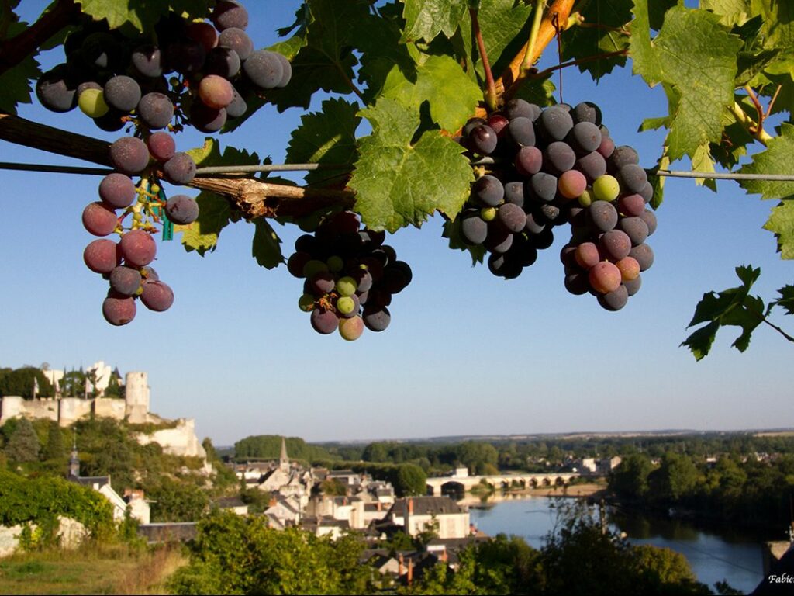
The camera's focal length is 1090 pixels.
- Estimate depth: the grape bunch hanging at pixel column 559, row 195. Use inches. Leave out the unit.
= 31.6
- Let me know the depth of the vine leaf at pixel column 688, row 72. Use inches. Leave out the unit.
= 32.9
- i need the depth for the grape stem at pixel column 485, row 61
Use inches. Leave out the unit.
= 32.9
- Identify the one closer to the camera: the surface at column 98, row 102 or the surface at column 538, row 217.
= surface at column 98, row 102
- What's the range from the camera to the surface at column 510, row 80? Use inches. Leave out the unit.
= 34.9
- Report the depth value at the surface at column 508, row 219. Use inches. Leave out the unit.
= 31.3
